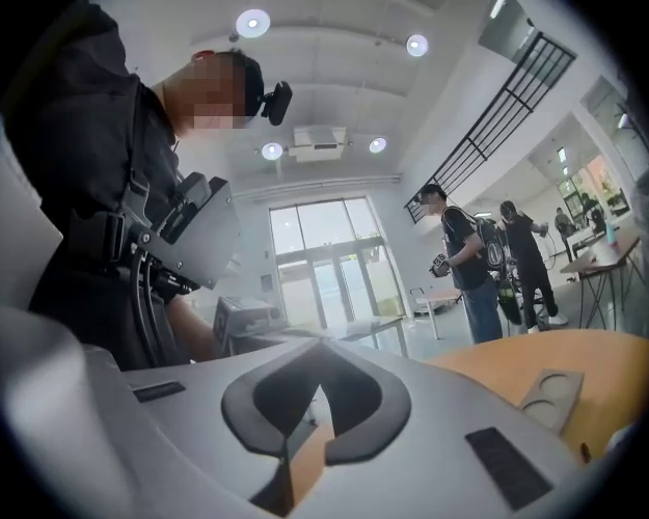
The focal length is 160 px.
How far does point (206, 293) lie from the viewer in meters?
4.862

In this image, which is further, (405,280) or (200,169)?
(405,280)

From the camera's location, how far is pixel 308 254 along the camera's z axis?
6.174 meters

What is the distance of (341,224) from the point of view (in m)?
6.754

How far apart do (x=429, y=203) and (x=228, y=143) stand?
6.626m

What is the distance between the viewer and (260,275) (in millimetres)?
5355

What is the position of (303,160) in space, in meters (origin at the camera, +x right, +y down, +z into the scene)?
(-0.797, -3.865, 5.444)

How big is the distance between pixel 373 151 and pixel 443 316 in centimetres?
659.0

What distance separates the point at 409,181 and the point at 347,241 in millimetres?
4132

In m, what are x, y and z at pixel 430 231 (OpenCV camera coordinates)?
(4.589, -1.180, 5.993)

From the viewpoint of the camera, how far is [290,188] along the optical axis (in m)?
6.009

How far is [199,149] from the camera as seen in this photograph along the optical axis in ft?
11.556

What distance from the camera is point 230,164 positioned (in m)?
5.208

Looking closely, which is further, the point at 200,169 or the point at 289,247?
the point at 289,247

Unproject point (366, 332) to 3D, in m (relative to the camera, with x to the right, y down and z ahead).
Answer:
(0.559, 0.984, 1.958)

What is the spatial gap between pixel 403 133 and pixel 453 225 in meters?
6.965

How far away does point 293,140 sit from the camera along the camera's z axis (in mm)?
5173

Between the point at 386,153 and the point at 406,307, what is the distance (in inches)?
282.88

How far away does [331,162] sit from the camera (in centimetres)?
650.2

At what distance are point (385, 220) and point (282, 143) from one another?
211.59 inches
